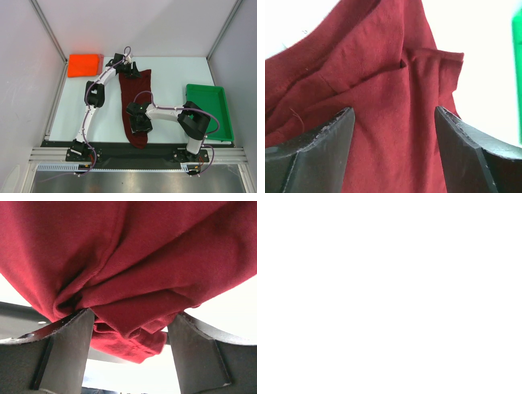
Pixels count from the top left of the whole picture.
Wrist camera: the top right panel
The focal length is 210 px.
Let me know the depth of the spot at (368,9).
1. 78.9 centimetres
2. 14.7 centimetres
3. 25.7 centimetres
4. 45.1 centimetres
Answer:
2. 14.7 centimetres
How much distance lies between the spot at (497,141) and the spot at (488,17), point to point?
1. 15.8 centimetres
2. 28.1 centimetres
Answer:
2. 28.1 centimetres
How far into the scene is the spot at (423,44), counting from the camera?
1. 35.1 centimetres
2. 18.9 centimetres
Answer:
2. 18.9 centimetres
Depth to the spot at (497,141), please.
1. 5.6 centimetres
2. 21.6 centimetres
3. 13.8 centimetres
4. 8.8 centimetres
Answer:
4. 8.8 centimetres
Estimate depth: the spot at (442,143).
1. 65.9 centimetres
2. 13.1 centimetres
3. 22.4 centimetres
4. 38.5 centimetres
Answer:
2. 13.1 centimetres
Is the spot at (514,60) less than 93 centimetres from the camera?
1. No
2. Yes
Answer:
2. Yes
